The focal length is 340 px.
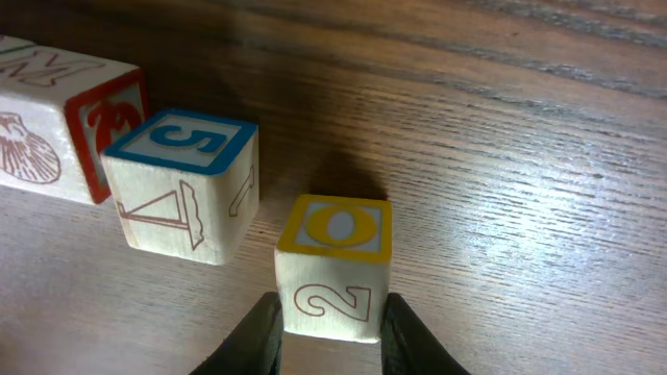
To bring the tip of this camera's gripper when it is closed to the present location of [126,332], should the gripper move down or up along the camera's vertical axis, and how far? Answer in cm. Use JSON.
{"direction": "down", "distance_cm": 4.6}

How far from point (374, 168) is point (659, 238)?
0.09 m

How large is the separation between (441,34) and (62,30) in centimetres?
10.3

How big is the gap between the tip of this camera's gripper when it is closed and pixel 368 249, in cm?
2.3

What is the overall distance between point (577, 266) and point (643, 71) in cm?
6.4

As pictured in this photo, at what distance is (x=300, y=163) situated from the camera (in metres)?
0.11

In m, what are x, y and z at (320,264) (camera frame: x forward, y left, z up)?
(0.084, 0.002, -0.019)

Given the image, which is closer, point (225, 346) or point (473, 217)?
point (225, 346)

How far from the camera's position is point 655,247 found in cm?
10.3

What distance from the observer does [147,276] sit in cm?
15.2

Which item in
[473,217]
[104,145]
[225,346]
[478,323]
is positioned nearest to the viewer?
[225,346]

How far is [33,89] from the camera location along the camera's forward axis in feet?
0.24

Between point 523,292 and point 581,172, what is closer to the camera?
point 581,172

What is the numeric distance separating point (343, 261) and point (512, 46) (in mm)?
65

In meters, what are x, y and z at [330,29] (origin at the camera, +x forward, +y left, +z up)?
(0.083, 0.000, 0.039)

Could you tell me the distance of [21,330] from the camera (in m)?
0.20

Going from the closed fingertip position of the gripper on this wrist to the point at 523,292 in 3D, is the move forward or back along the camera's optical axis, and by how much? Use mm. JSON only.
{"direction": "forward", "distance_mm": 27}

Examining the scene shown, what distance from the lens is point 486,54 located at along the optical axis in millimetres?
81

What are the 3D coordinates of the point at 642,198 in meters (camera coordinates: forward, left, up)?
(0.095, -0.088, -0.003)

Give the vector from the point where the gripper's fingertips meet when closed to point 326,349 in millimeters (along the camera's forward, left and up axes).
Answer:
(69, 2, -44)

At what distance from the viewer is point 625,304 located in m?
0.12

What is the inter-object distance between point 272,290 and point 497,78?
11.4 centimetres

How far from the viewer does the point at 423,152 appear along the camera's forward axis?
9.8 centimetres

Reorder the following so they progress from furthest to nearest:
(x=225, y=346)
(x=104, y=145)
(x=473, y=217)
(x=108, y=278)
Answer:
(x=108, y=278)
(x=473, y=217)
(x=104, y=145)
(x=225, y=346)

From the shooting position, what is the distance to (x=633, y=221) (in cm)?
9.9

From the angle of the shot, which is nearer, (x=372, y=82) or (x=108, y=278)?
(x=372, y=82)

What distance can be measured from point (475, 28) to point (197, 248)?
8.8 cm
